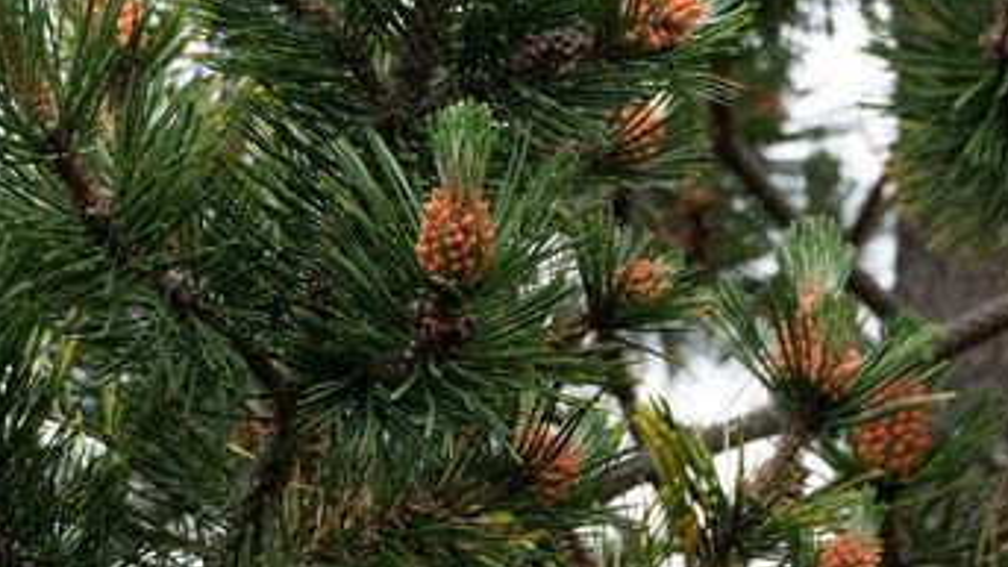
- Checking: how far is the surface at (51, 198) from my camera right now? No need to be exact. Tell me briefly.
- About 88cm.
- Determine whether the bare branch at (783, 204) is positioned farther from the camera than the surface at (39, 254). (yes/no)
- Yes.
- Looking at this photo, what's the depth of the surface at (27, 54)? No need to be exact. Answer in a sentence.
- It's 86cm away.
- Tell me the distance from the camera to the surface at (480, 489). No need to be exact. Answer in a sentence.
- That's 98cm.
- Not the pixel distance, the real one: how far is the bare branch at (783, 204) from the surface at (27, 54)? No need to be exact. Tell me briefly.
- approx 98cm
